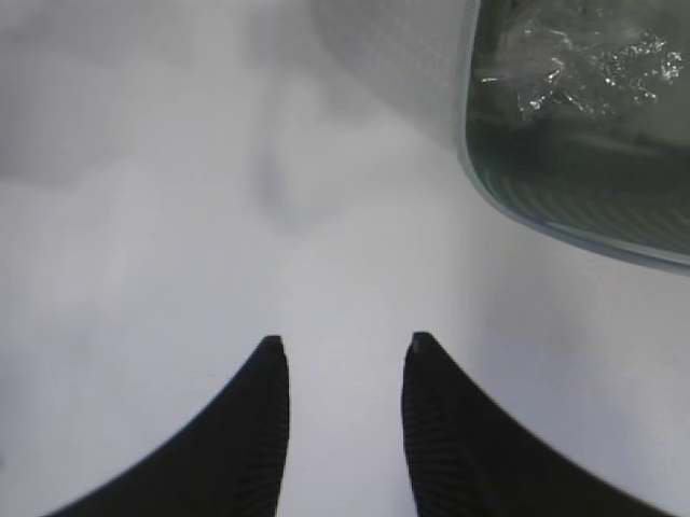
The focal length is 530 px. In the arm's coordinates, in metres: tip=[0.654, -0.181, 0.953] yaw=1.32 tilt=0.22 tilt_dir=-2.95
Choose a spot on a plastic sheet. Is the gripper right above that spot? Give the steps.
Plastic sheet: at (582, 65)
Going straight down, the gripper lands at: (365, 219)
Gap right in the image ≈ 0.092 m
Gap up in the image ≈ 0.073 m
Image right, in the arm's axes = (cos(yaw), sin(yaw)) = (cos(1.32), sin(1.32)) = (0.248, 0.969)
Image up, in the arm's axes = (-sin(yaw), cos(yaw)) = (-0.969, 0.248)
Move = gap right × image right + gap up × image up = 0.092 × (0.248, 0.969) + 0.073 × (-0.969, 0.248) = (-0.048, 0.107) m
Target = tip + move = (0.654, -0.181) + (-0.048, 0.107) = (0.606, -0.074) m
Length of the move = √((-0.048)² + 0.107²) = 0.117 m
Lined up (within 0.02 m)? 0.117 ≥ 0.02, so no
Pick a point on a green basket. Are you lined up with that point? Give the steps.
Green basket: at (561, 194)
Going straight down, the gripper lands at: (365, 219)
Gap right in the image ≈ 0.093 m
Gap up in the image ≈ 0.017 m
Image right, in the arm's axes = (cos(yaw), sin(yaw)) = (cos(1.32), sin(1.32)) = (0.248, 0.969)
Image up, in the arm's axes = (-sin(yaw), cos(yaw)) = (-0.969, 0.248)
Move = gap right × image right + gap up × image up = 0.093 × (0.248, 0.969) + 0.017 × (-0.969, 0.248) = (0.007, 0.094) m
Target = tip + move = (0.654, -0.181) + (0.007, 0.094) = (0.661, -0.087) m
Length of the move = √(0.007² + 0.094²) = 0.094 m
Lined up (within 0.02 m)? 0.094 ≥ 0.02, so no
